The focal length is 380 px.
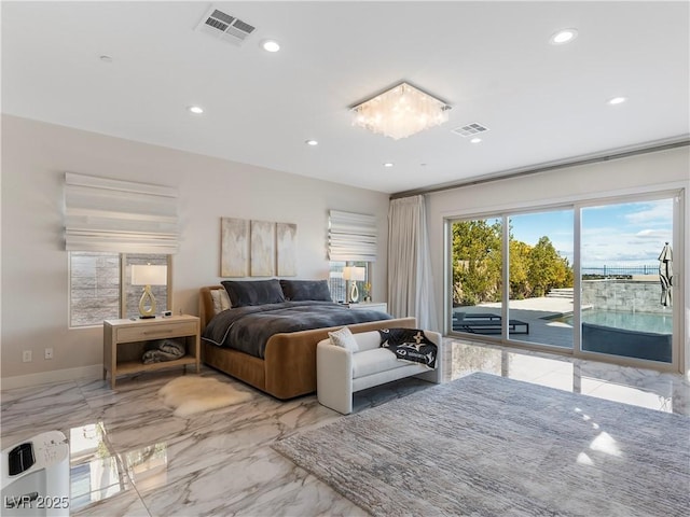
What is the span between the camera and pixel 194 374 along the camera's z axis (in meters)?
4.26

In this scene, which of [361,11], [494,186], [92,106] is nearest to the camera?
[361,11]

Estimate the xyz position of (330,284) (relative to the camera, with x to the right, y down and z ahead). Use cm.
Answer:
(-25, 45, 638)

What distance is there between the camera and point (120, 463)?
2.33 m

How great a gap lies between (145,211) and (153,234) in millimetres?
277

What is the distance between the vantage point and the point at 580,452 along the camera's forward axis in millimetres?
2465

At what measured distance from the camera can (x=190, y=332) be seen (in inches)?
165

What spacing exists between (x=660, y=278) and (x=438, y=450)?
3967 mm

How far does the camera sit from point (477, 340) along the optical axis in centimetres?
629

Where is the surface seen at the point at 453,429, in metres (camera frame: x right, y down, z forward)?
(0.81, 1.28, 2.82)

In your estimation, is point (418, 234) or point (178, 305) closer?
point (178, 305)

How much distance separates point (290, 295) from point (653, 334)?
15.2ft

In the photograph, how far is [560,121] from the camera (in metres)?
3.76

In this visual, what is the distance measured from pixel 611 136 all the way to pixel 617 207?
1.18 metres

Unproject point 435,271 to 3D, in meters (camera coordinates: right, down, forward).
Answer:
(1.63, 0.24, 6.78)

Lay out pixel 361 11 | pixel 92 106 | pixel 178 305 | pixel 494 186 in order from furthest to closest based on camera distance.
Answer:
pixel 494 186, pixel 178 305, pixel 92 106, pixel 361 11

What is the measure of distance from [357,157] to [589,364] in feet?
13.1

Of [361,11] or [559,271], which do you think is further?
[559,271]

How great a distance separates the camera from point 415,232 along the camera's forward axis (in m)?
6.83

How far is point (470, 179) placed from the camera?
20.3ft

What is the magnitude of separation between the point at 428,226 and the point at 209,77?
482cm

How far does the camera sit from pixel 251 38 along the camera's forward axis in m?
2.45

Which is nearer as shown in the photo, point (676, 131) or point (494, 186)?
point (676, 131)
